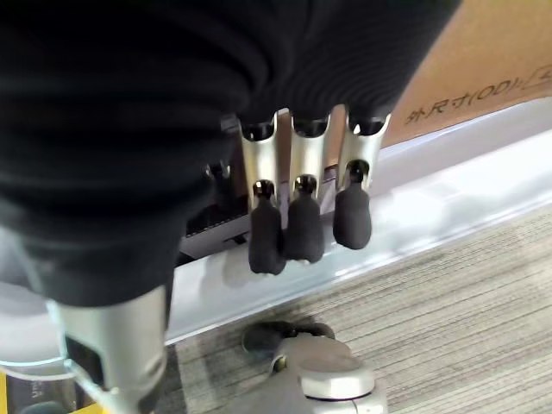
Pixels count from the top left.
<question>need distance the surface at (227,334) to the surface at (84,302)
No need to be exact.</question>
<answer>61 cm.</answer>
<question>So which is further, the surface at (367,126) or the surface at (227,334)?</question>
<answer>The surface at (227,334).</answer>
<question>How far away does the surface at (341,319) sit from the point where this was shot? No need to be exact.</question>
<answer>59 cm.</answer>
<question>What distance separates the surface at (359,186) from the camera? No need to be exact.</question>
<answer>12 cm.</answer>
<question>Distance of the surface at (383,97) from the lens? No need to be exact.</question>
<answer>9 cm.</answer>
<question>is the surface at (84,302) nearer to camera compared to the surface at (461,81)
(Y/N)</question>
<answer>Y.</answer>
